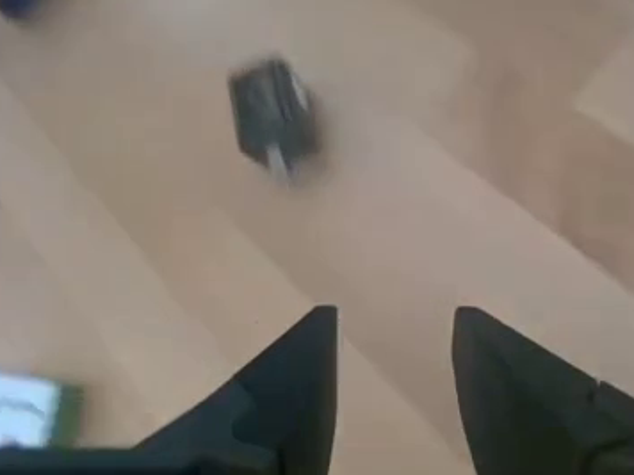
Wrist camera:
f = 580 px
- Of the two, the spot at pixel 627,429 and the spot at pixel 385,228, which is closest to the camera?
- the spot at pixel 627,429
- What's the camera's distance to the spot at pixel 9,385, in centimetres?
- 30.4 cm
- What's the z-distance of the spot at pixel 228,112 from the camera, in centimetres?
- 31.7 cm
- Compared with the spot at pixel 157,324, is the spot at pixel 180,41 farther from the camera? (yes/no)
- yes
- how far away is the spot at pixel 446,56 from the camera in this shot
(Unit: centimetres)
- 27.8 cm
